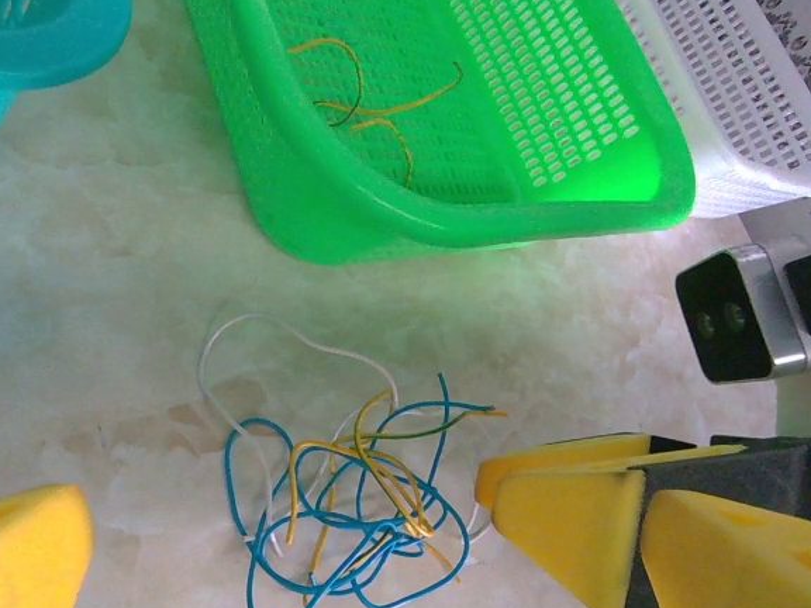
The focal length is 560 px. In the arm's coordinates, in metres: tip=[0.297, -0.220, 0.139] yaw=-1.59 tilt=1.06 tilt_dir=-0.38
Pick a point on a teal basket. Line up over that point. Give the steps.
Teal basket: at (3, 34)
Spot straight below the gripper: (169, 562)
Offset right in the picture ≈ -0.079 m
Offset up in the picture ≈ 0.091 m
Picture right, in the arm's axes = (cos(yaw), sin(yaw)) = (cos(-1.59), sin(-1.59)) = (-0.019, -1.000)
Picture up, in the arm's axes = (-sin(yaw), cos(yaw)) = (1.000, -0.019)
Move = offset right × picture right + offset up × picture up = -0.079 × (-0.019, -1.000) + 0.091 × (1.000, -0.019) = (0.093, 0.077) m
New position = tip + move = (0.297, -0.220) + (0.093, 0.077) = (0.390, -0.143) m
Distance to move = √(0.093² + 0.077²) = 0.121 m
Lined up already (within 0.02 m)? 0.121 ≥ 0.02, so no
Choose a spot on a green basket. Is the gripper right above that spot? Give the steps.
Green basket: at (555, 141)
Spot straight below the gripper: (169, 562)
Offset right in the picture ≈ 0.186 m
Offset up in the picture ≈ 0.254 m
Picture right, in the arm's axes = (cos(yaw), sin(yaw)) = (cos(-1.59), sin(-1.59)) = (-0.019, -1.000)
Picture up, in the arm's axes = (-sin(yaw), cos(yaw)) = (1.000, -0.019)
Move = offset right × picture right + offset up × picture up = 0.186 × (-0.019, -1.000) + 0.254 × (1.000, -0.019) = (0.250, -0.191) m
New position = tip + move = (0.297, -0.220) + (0.250, -0.191) = (0.547, -0.411) m
Distance to move = √(0.250² + (-0.191)²) = 0.315 m
Lined up (within 0.02 m)? 0.315 ≥ 0.02, so no
